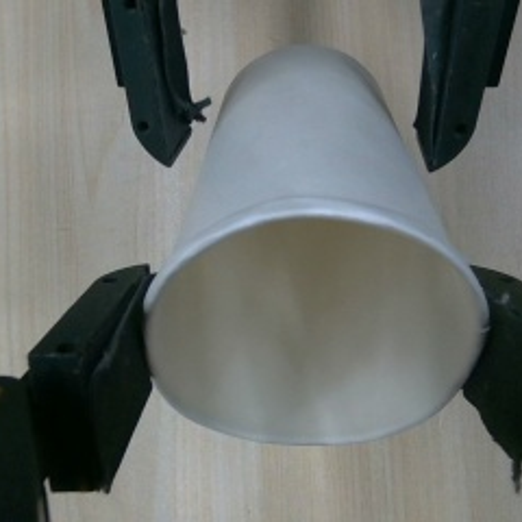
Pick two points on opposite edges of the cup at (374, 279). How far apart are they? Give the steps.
Real size ≈ 5.4 cm
Edge pixels: (191, 207), (486, 323)
Apparent size = √((486 − 191)² + (323 − 207)²) = 317 px
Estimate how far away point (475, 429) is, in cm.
18.1
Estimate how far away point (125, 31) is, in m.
0.106
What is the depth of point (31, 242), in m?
0.215
